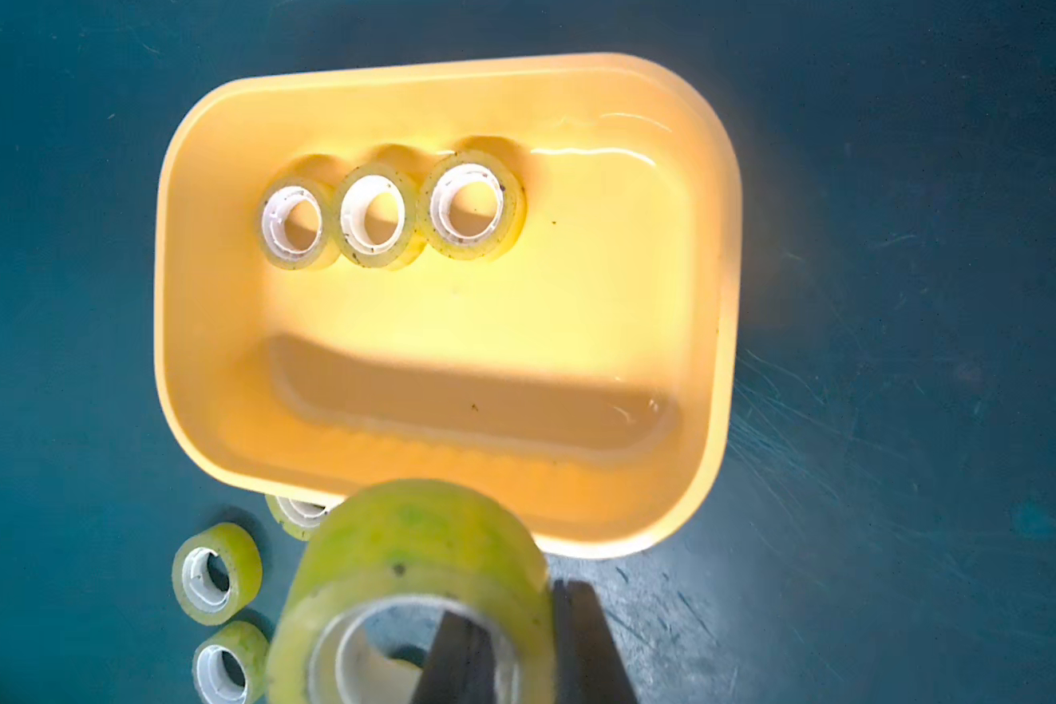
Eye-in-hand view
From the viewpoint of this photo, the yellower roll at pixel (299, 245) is 11.0 inches away.
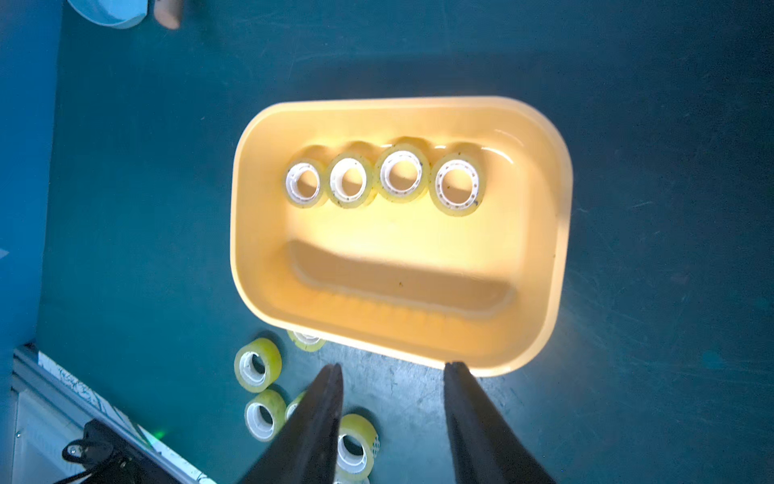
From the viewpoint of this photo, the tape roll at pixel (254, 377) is 11.6 inches away.
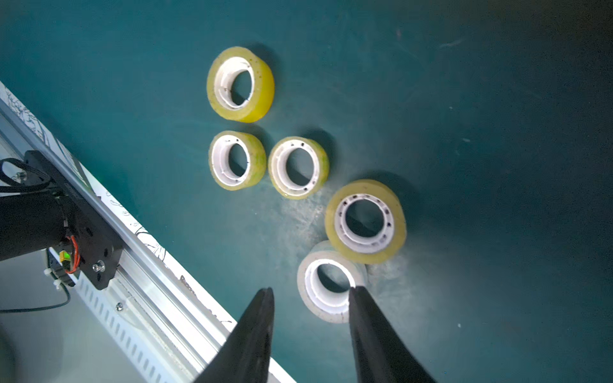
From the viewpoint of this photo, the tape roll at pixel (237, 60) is 6.2 inches away.
